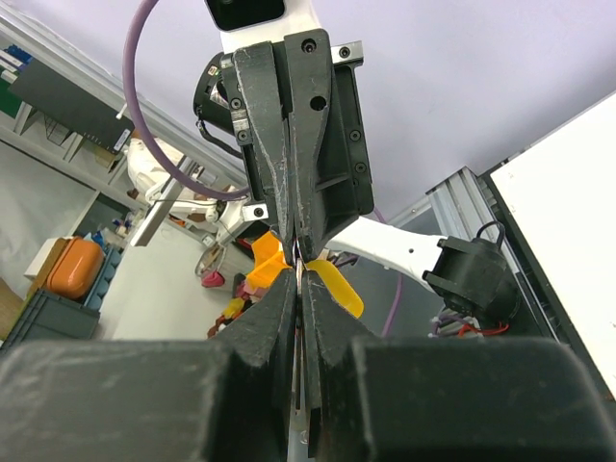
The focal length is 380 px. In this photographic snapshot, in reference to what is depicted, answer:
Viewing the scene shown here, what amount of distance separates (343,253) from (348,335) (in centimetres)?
78.6

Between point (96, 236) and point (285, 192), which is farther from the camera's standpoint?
point (96, 236)

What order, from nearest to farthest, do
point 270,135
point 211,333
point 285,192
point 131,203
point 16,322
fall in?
point 285,192
point 270,135
point 16,322
point 211,333
point 131,203

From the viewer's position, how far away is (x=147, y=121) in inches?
24.65

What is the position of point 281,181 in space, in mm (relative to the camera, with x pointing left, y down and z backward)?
(11, -21, -165)

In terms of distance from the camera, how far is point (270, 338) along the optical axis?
0.080m

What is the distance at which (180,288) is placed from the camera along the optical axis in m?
2.674

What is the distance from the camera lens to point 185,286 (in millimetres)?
2710

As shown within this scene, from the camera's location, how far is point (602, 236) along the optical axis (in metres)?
0.479

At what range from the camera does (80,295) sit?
7.020 feet

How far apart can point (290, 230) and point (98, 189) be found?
10.059 ft

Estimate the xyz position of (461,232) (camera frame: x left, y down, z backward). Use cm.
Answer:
(-26.8, 0.5, -65.2)

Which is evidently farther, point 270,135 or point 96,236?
point 96,236

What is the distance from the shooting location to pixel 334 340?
0.079 m

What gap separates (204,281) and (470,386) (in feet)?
9.279

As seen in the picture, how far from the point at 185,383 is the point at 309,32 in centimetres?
19.6

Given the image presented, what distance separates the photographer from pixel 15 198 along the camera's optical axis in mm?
2439
